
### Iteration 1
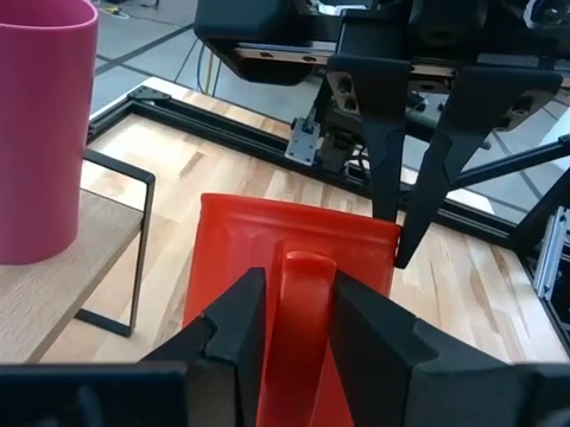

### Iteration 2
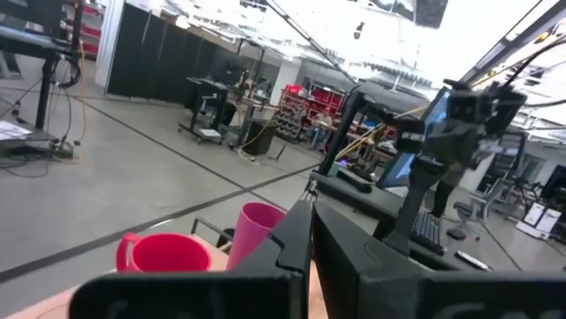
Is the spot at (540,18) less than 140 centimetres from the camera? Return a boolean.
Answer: false
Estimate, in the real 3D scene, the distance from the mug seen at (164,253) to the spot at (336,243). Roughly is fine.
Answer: 36 centimetres
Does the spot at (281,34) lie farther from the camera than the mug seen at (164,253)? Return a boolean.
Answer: true
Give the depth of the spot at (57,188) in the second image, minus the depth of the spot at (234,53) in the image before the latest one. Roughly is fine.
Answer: 200 centimetres
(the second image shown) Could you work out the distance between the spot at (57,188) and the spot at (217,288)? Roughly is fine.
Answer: 277 centimetres
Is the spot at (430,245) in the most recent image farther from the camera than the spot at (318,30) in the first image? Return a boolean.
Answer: true
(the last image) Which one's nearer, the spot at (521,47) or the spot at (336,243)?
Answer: the spot at (336,243)
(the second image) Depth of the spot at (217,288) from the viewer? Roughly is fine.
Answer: 3 centimetres
